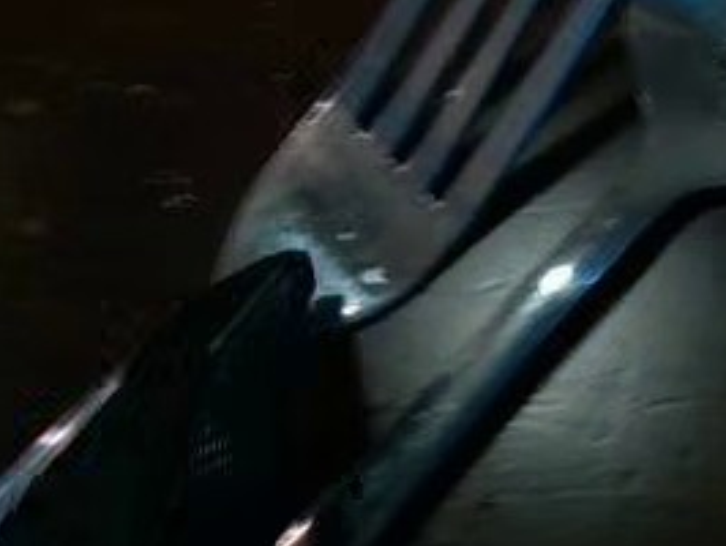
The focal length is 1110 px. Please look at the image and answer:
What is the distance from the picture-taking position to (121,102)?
12.3 cm

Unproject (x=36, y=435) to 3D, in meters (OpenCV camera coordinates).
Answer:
(-0.029, 0.014, 0.108)

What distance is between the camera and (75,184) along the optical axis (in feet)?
0.398

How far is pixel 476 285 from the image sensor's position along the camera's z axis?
0.108m

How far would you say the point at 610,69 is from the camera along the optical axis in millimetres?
110

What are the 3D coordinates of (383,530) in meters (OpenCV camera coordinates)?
(0.002, 0.022, 0.099)

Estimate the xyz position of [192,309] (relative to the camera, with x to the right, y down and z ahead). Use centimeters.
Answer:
(-1.8, 0.4, 12.1)

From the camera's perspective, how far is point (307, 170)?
0.362 ft

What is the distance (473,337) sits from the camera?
0.105 m

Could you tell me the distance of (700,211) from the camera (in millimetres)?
105

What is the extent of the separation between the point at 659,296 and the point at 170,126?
0.055 m

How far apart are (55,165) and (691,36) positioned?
69mm

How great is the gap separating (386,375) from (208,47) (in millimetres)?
43

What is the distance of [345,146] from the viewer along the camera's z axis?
0.363 ft

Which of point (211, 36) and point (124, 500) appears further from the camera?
point (211, 36)

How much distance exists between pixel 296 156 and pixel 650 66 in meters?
0.037

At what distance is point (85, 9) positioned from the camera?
0.129 meters

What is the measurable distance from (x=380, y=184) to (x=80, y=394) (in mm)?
34
